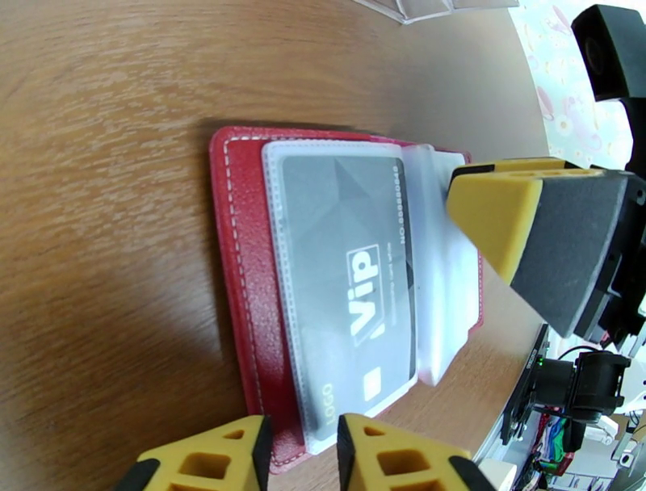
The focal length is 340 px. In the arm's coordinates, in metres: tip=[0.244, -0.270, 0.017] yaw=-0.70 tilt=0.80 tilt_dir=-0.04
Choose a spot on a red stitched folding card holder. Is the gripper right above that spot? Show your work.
Red stitched folding card holder: at (241, 266)
Spot straight below the gripper: (310, 418)
Gap right in the picture ≈ -0.020 m
Gap up in the picture ≈ 0.045 m
Picture right, in the arm's axes = (cos(yaw), sin(yaw)) = (cos(-0.70), sin(-0.70)) = (0.765, -0.644)
Picture up, in the arm's axes = (-sin(yaw), cos(yaw)) = (0.644, 0.765)
Move = gap right × picture right + gap up × picture up = -0.020 × (0.765, -0.644) + 0.045 × (0.644, 0.765) = (0.014, 0.047) m
Goal = tip + move = (0.244, -0.270) + (0.014, 0.047) = (0.258, -0.223) m
Length of the move = √(0.014² + 0.047²) = 0.049 m
Lined up (within 0.02 m)? 0.049 ≥ 0.02, so no
